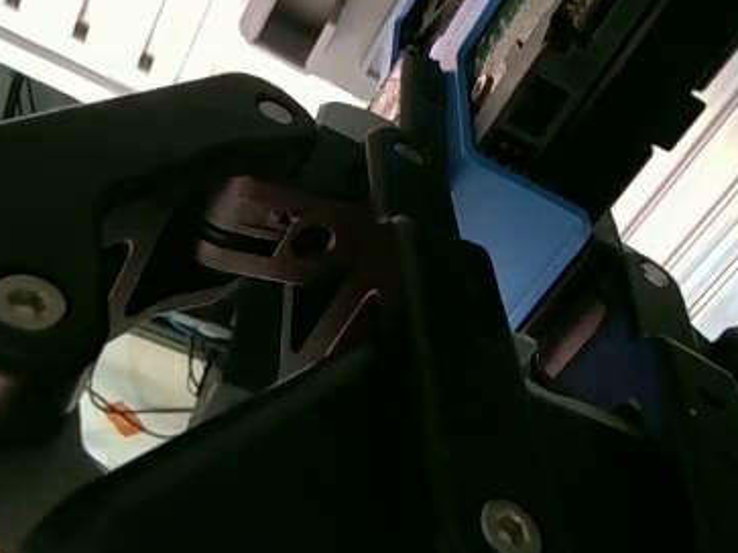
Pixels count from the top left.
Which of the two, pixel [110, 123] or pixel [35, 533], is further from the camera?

Pixel [110, 123]

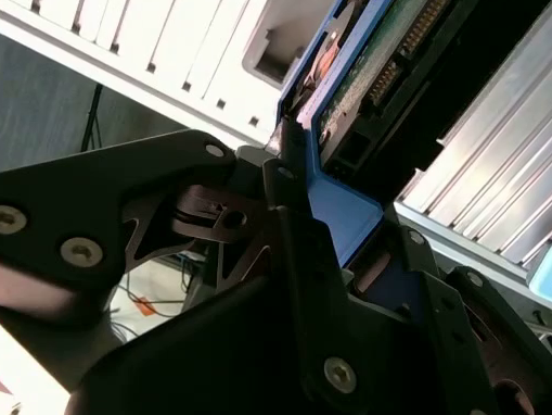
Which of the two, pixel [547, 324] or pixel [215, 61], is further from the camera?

Pixel [547, 324]

